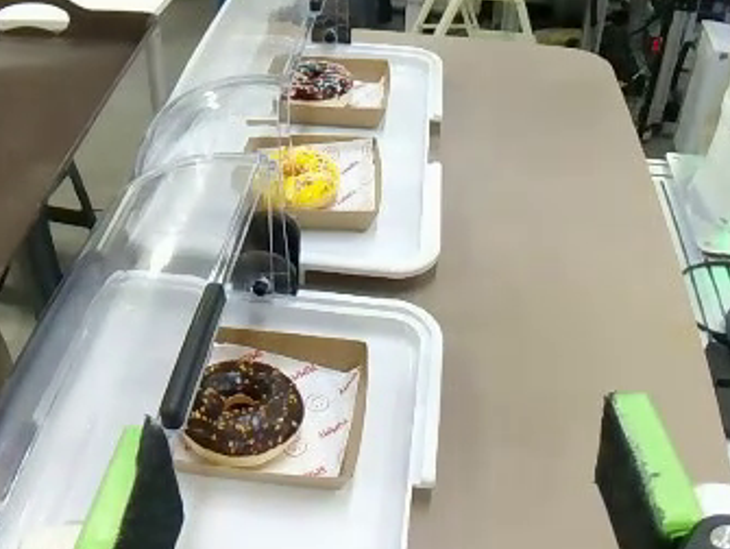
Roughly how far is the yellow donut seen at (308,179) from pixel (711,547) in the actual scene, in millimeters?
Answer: About 709 mm.
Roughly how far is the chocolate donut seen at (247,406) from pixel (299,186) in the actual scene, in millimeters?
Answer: About 270 mm.
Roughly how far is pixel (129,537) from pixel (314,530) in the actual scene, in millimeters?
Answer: About 441 mm.
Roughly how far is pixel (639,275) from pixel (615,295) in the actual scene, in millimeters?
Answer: About 43 mm.
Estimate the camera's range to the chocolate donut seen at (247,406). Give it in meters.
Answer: About 0.575 m.
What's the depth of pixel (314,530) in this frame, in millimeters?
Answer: About 528 mm.
